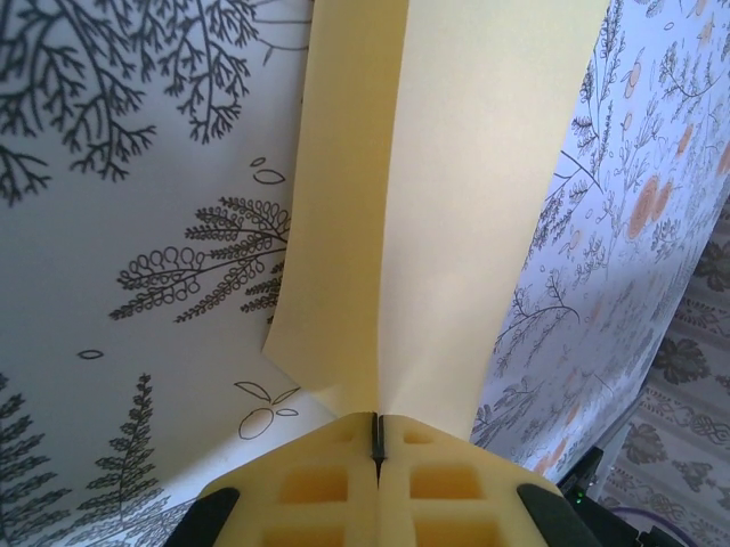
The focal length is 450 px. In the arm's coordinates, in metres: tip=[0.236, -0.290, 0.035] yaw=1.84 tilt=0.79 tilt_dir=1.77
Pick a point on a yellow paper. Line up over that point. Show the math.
Yellow paper: pixel (439, 107)
Spot straight below the gripper: (334, 404)
Offset right in the picture ~ 0.032 m
Offset up in the picture ~ 0.061 m
Picture right, in the arm's axes = (cos(yaw), sin(yaw)) = (cos(1.84), sin(1.84)) = (-0.266, 0.964)
Picture up, in the arm's axes = (-sin(yaw), cos(yaw)) = (-0.964, -0.266)
Move = offset right * picture right + offset up * picture up = 0.032 * (-0.266, 0.964) + 0.061 * (-0.964, -0.266) = (-0.067, 0.015) m
New position = tip + move = (0.236, -0.290) + (-0.067, 0.015) = (0.169, -0.275) m
Length of the move = sqrt((-0.067)**2 + 0.015**2) = 0.069 m
Lined up before moving (within 0.02 m)? 0.069 >= 0.02, so no
